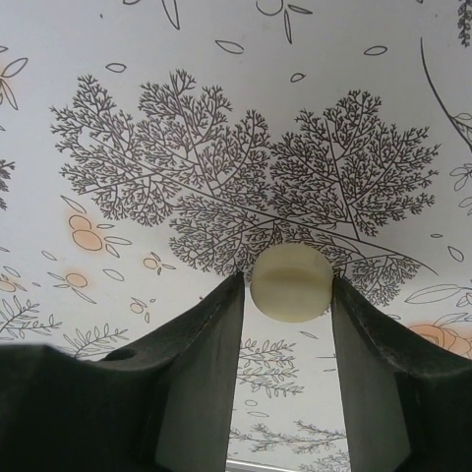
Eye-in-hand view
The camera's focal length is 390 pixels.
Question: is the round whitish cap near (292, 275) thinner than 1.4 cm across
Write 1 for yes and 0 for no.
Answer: 0

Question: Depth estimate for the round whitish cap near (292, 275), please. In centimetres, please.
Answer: 13.8 cm.

